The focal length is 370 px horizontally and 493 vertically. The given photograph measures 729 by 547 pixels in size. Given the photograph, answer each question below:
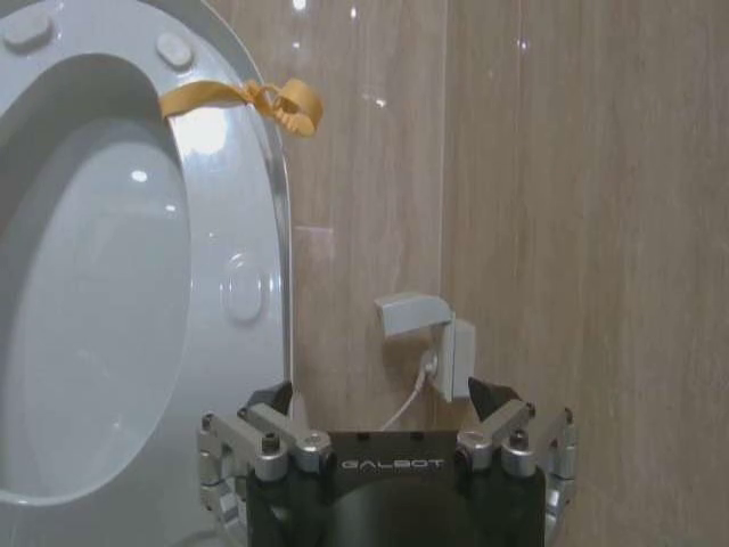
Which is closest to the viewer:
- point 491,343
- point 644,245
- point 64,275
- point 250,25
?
point 644,245

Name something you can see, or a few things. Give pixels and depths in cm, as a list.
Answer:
- wall box [439,341]: 55.9 cm
- tag [255,101]: 32.7 cm

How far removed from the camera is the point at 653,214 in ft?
1.033

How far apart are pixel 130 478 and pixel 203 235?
6.20 inches

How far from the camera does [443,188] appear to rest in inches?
28.98

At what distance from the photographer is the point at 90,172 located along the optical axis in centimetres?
38.5

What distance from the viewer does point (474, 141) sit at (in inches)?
24.57

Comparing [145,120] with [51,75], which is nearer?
[51,75]

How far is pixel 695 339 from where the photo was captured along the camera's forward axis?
0.281m

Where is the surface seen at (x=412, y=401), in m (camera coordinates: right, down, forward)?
(0.080, 0.161, 0.654)

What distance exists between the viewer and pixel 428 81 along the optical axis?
2.438 feet

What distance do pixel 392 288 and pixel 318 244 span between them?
152 millimetres

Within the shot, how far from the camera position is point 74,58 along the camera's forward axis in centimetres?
33.4

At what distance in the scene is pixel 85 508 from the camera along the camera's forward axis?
28.7 centimetres

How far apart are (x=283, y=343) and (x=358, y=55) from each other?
0.537 m

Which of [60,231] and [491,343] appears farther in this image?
[491,343]

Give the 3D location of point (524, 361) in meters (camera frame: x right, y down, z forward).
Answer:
(0.203, 0.079, 0.477)

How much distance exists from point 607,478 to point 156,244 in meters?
0.483
